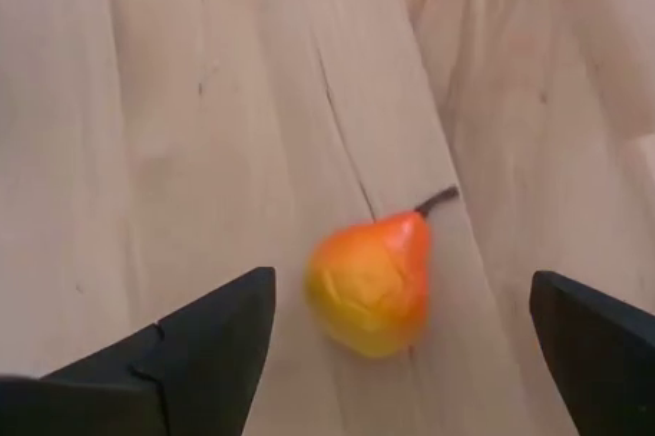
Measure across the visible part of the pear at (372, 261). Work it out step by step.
True size ≈ 2.6 cm
Opposite edges: (316, 247), (428, 276)
Size in pixels = √((428 - 316)² + (276 - 247)²) = 116 px
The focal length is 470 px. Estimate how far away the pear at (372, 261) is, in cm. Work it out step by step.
Distance = focal length × true size / size in pixels = 470 × 2.6 / 116 = 10.5 cm
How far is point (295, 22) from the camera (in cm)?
14.4
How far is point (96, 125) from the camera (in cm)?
14.1
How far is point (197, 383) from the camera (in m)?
0.069
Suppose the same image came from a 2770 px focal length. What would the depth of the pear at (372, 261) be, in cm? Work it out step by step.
Distance = focal length × true size / size in pixels = 2770 × 2.6 / 116 = 62.1 cm
